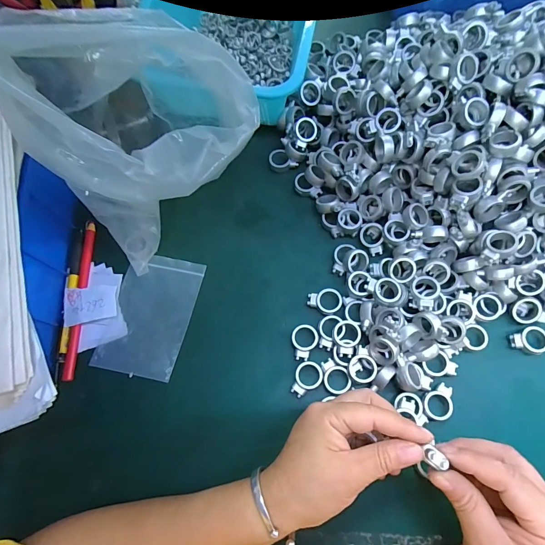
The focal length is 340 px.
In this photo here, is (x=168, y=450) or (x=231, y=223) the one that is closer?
(x=168, y=450)

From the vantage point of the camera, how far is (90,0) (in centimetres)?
33.2

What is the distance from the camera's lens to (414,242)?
0.327 metres

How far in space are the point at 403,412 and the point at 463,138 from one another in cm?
26.0

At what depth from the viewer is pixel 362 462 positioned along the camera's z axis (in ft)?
0.685

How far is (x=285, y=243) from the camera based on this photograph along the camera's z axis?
37.4cm

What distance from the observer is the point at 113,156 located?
0.235 meters

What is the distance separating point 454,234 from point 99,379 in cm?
37.0

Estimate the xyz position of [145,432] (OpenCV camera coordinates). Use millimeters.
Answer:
(-118, 151, 312)

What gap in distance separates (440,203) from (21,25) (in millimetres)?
339

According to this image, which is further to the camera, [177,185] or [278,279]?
[278,279]

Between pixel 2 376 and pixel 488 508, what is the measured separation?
1.073 feet

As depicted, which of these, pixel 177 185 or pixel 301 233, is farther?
pixel 301 233

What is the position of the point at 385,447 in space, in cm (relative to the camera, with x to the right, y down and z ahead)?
(7.8, 12.1, 21.6)

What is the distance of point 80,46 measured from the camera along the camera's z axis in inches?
10.32

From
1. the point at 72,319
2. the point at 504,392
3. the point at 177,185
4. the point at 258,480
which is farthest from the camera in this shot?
the point at 72,319

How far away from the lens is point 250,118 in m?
0.316

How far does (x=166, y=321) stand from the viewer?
346mm

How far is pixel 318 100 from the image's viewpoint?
0.402 meters

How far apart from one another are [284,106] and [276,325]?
0.254m

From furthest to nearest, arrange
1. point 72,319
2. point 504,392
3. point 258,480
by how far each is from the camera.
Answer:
point 72,319, point 504,392, point 258,480

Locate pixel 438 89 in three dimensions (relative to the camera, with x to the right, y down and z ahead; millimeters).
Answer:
(167, -181, 342)

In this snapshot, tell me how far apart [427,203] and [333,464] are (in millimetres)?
259
